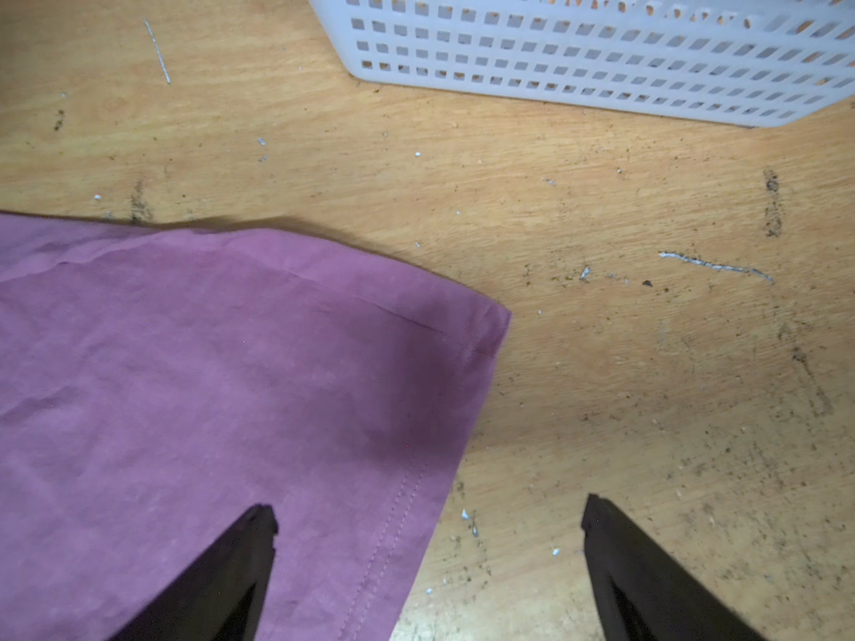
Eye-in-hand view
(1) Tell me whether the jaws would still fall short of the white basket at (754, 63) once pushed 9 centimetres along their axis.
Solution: yes
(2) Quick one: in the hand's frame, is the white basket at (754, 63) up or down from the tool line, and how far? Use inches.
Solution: 4.5 inches up
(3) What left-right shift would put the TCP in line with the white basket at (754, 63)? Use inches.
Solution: 6.2 inches to the right
